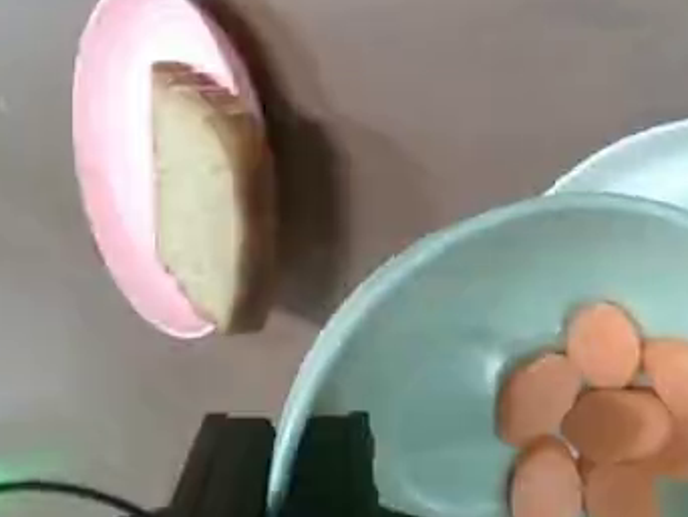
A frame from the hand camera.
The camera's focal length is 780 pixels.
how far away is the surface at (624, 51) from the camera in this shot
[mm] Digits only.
240
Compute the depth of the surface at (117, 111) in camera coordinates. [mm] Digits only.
477
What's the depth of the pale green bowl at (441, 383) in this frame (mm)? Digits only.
175
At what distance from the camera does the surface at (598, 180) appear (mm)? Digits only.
239
